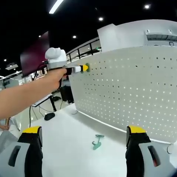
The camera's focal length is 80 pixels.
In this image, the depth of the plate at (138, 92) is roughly 23 cm.
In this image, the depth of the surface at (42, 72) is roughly 82 cm.
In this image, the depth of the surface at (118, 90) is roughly 30 cm.
